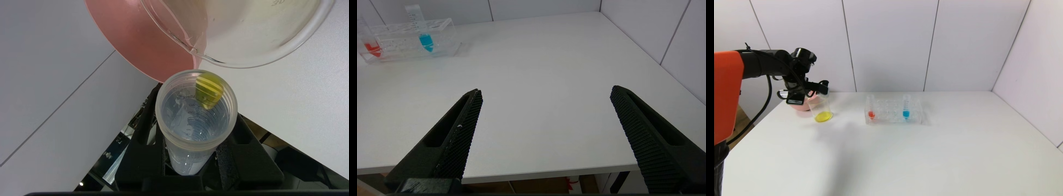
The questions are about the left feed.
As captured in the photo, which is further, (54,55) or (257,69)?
(54,55)

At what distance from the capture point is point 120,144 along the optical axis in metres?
3.267

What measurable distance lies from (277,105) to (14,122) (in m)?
0.413

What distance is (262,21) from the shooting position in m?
0.178

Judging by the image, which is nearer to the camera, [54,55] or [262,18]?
[262,18]

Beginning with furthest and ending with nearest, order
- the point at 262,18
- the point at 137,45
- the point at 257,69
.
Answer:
the point at 137,45, the point at 257,69, the point at 262,18

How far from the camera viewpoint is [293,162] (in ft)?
6.251

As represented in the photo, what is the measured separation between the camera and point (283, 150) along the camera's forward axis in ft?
6.767

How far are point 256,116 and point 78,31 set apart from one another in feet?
1.130

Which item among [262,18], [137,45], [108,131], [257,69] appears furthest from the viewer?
[108,131]

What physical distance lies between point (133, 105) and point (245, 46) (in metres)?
0.521

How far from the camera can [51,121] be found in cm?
34.3

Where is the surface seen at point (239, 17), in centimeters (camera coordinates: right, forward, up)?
(7.2, 19.0, 8.6)

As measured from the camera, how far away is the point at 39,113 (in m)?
0.310

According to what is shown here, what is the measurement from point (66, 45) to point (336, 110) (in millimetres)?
389

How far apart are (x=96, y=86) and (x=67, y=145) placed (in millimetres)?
171

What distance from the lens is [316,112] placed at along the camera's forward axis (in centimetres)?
23.0

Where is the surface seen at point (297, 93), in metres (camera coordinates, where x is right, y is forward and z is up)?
(0.160, 0.223, 0.004)

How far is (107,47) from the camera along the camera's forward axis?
0.371 meters

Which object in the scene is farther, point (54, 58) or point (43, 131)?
point (43, 131)

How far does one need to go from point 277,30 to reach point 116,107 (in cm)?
48.5

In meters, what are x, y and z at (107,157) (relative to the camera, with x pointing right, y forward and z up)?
(-1.247, 3.366, -1.175)

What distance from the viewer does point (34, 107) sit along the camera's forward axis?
0.963 feet
